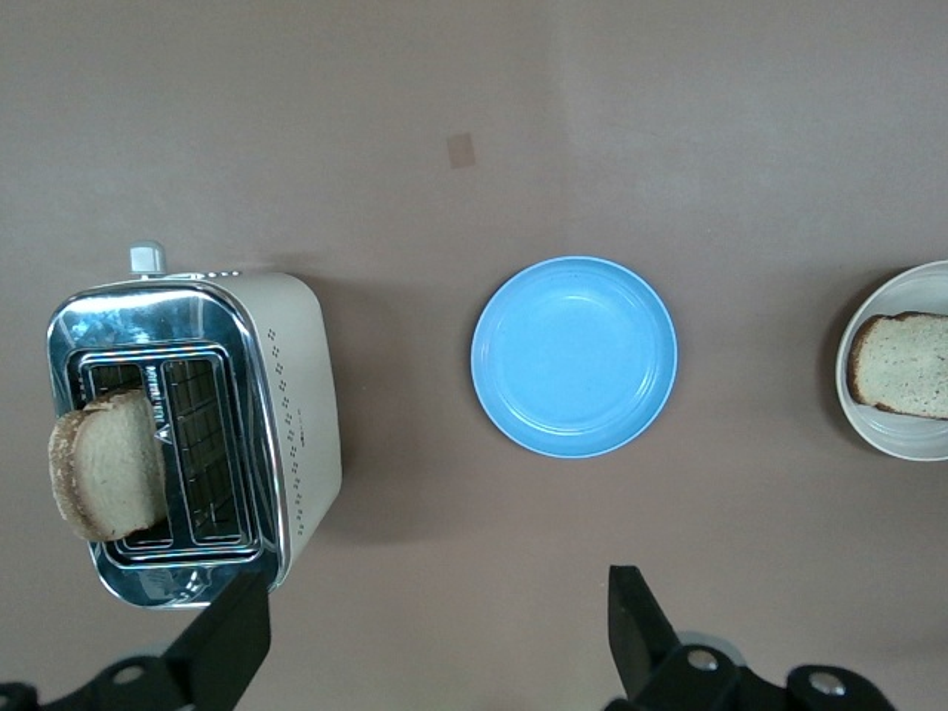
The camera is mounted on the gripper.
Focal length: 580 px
**Question:** How wide is the bread slice located at 107,467 from the gripper's point of view? Give it in m. Round it.
**Answer:** ~0.08 meters

**Question:** Camera distance of the toaster? Give it in m. Round it.
**Answer:** ~0.39 meters

**Question:** is the blue plate thinner than 0.09 meters across
**Answer:** No

**Question:** i need the depth for the bread slice located at 107,467
Give it in m. Round it.
**Answer:** ~0.39 meters

**Question:** I'd like the distance from the camera to the blue plate. Give it in m. Round it.
**Answer:** ~0.57 meters

